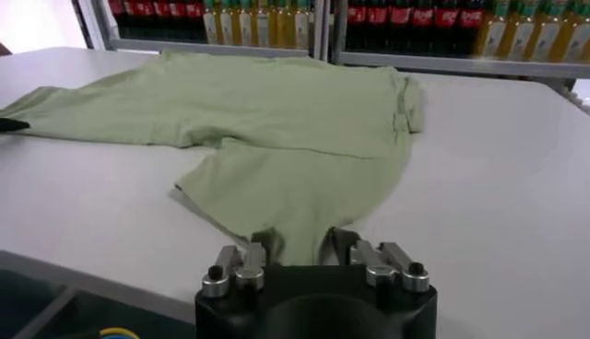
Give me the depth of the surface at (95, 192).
29.5 centimetres.
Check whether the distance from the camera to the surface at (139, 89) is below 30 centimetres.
Nope.
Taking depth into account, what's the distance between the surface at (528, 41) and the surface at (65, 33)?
268.9 centimetres.
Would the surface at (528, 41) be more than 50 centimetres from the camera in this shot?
Yep.
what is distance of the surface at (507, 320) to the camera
19.1 centimetres.
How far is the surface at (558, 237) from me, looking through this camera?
25.0 centimetres.
